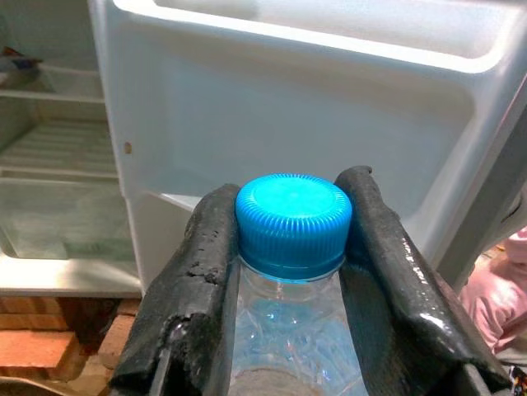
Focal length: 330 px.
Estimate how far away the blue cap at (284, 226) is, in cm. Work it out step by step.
True size ≈ 2.7 cm
Edges: (237, 223), (348, 230)
Apparent size = sqrt((348 - 237)^2 + (230 - 223)^2) = 111 px
Depth = focal length * true size / apparent size = 330 * 2.7 / 111 = 8.0 cm
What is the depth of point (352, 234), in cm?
8.1
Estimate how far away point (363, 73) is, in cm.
25.5
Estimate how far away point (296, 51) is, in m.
0.268
